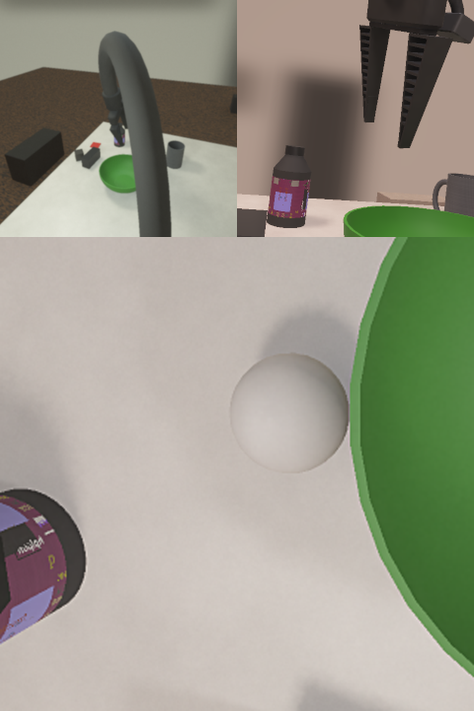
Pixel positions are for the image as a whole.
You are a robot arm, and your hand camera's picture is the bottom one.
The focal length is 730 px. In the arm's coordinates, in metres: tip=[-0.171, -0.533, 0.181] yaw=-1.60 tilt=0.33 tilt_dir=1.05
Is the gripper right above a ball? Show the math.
Ball: pixel (290, 413)
Where the gripper would land: (392, 443)
Offset right in the picture ≈ -0.027 m
Offset up in the picture ≈ 0.015 m
Picture right, in the arm's axes = (cos(yaw), sin(yaw)) = (cos(-1.60), sin(-1.60)) = (-0.029, -1.000)
Picture up, in the arm's axes = (-sin(yaw), cos(yaw)) = (1.000, -0.029)
Move = offset right × picture right + offset up × picture up = -0.027 × (-0.029, -1.000) + 0.015 × (1.000, -0.029) = (0.016, 0.027) m
Goal = tip + move = (-0.171, -0.533) + (0.016, 0.027) = (-0.155, -0.506) m
Distance to move = √(0.016² + 0.027²) = 0.031 m
Lined up (within 0.02 m)? 0.031 ≥ 0.02, so no
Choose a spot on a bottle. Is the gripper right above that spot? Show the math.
Bottle: pixel (28, 546)
Where the gripper would land: (392, 443)
Offset right in the picture ≈ -0.138 m
Offset up in the picture ≈ -0.044 m
Picture right, in the arm's axes = (cos(yaw), sin(yaw)) = (cos(-1.60), sin(-1.60)) = (-0.029, -1.000)
Picture up, in the arm's axes = (-sin(yaw), cos(yaw)) = (1.000, -0.029)
Move = offset right × picture right + offset up × picture up = -0.138 × (-0.029, -1.000) + (-0.044) × (1.000, -0.029) = (-0.040, 0.139) m
Goal = tip + move = (-0.171, -0.533) + (-0.040, 0.139) = (-0.211, -0.394) m
Distance to move = √((-0.040)² + 0.139²) = 0.145 m
Lined up (within 0.02 m)? 0.145 ≥ 0.02, so no
